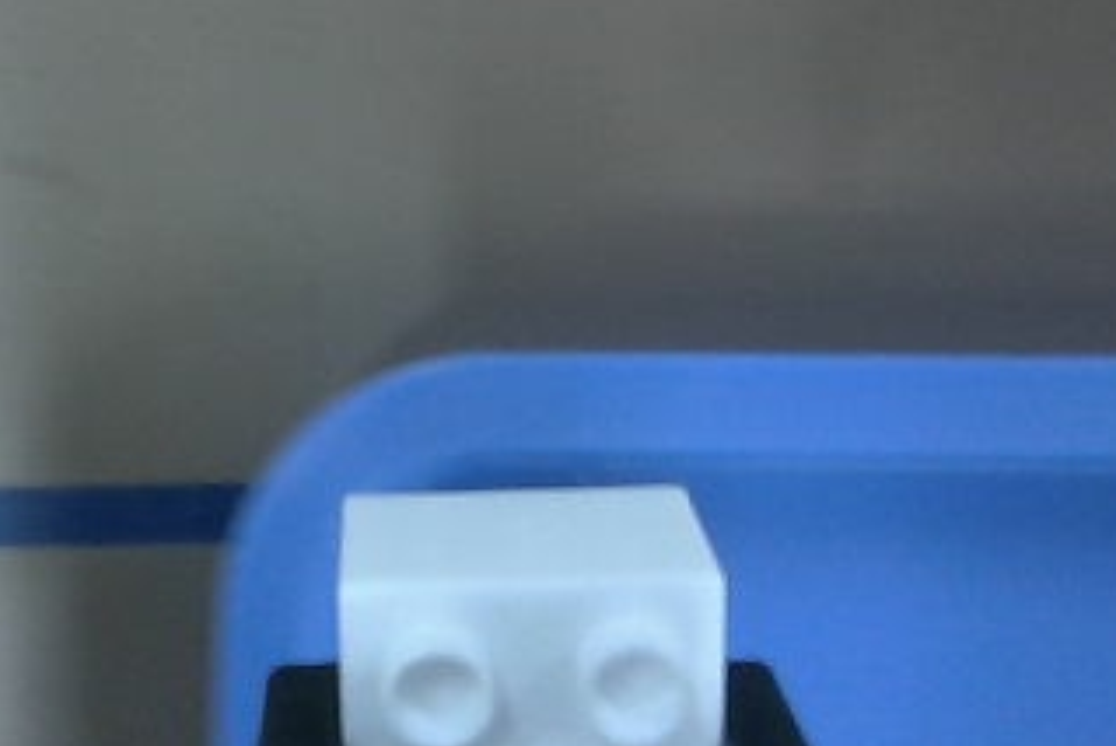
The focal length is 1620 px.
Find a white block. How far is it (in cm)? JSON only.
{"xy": [533, 632], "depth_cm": 13.9}
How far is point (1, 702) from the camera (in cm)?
25.9
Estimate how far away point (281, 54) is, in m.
0.248
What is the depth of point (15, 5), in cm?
24.7
